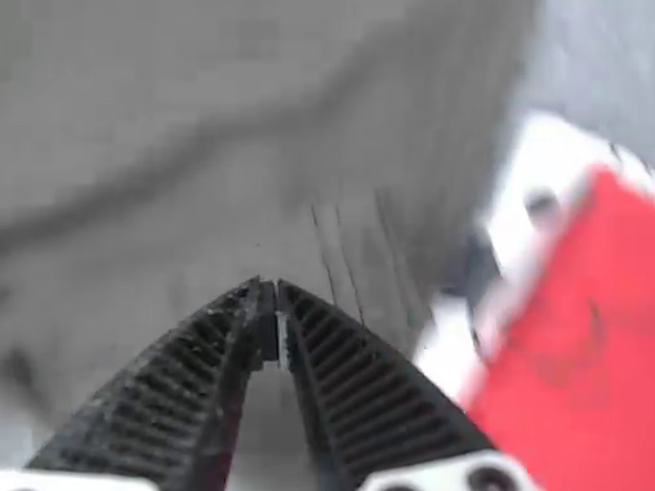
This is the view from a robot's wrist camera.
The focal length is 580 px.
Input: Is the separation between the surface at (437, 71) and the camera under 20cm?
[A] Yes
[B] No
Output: A
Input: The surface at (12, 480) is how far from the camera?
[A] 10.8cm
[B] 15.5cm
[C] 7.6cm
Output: C
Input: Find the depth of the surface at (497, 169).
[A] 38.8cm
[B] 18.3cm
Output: B
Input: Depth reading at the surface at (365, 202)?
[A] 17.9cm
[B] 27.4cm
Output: A
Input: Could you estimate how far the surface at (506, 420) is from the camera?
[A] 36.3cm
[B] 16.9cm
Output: B
